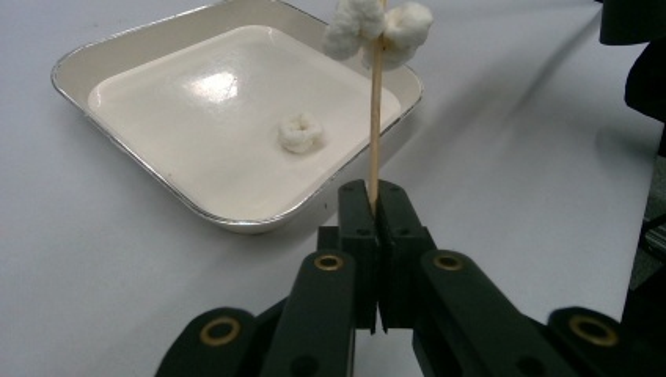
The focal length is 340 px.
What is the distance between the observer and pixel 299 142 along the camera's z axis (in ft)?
0.545

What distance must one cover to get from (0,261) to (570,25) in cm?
44.6

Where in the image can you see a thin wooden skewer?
(374, 118)

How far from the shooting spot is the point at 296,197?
0.156 metres

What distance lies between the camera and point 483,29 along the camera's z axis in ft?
0.981

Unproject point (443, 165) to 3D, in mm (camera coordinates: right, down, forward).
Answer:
(60, -12, 184)

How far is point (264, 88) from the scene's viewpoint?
0.201 meters

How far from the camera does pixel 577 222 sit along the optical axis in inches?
6.70

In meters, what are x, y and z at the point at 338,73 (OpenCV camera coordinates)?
(0.003, -0.075, 0.221)

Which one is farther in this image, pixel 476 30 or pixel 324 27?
pixel 476 30

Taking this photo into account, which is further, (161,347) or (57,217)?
(57,217)

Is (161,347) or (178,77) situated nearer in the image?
(161,347)

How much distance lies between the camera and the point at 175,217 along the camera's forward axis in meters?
0.143

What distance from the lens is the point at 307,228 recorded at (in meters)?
0.148

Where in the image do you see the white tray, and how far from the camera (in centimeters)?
(118, 54), 18.8 centimeters

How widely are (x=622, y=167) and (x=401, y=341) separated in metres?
0.181

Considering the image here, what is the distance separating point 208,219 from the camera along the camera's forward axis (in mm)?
125

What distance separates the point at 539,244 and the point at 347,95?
0.131 m

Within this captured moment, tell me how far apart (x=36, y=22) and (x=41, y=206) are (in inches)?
6.08
